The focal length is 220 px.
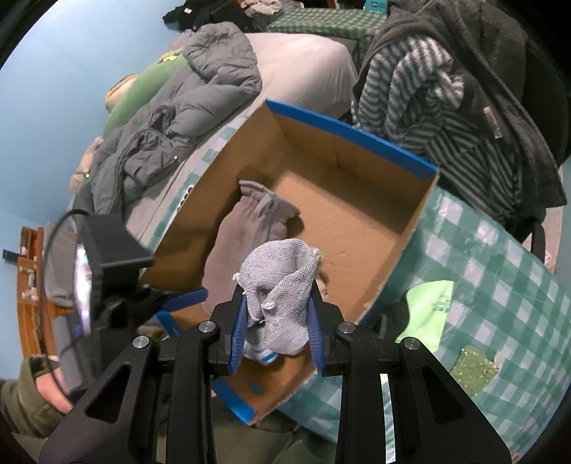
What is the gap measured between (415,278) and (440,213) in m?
0.095

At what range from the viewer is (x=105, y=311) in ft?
0.276

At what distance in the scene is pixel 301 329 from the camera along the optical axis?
0.105 meters

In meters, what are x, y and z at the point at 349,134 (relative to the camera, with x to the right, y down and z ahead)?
(0.076, -0.100, 0.204)

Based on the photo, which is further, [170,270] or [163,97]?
[163,97]

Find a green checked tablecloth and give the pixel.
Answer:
(500,268)

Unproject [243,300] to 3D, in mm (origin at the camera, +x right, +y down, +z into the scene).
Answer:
(-15, 32, 99)

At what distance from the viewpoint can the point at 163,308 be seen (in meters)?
0.188

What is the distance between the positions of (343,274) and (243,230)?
0.139m

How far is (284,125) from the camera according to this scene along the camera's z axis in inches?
11.29

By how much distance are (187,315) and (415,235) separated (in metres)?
0.325

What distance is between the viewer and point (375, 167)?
0.748 feet

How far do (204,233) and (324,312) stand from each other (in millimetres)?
251

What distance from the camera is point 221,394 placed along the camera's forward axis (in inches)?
6.86

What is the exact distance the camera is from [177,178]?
2.650ft

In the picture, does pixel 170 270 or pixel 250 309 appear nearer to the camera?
pixel 250 309

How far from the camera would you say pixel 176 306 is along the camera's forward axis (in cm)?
20.1

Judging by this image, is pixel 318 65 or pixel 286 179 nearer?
pixel 286 179

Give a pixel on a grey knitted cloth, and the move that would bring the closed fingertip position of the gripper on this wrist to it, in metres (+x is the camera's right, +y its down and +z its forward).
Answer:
(281, 285), offset (0.001, -0.011, -0.029)
